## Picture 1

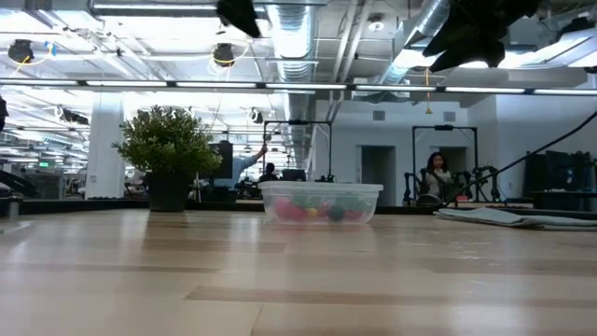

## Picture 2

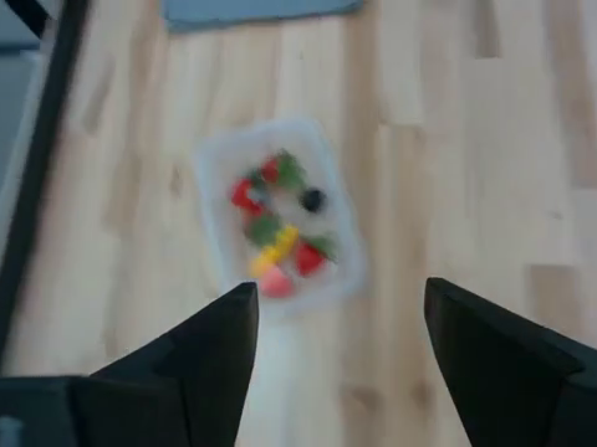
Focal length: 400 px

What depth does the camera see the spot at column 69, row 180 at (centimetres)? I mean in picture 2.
44

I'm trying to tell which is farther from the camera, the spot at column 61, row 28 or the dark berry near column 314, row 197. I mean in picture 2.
spot at column 61, row 28

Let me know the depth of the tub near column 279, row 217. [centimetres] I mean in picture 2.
39

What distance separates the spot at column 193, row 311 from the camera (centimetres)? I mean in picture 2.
39

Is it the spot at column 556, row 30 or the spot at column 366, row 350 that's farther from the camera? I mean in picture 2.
spot at column 556, row 30

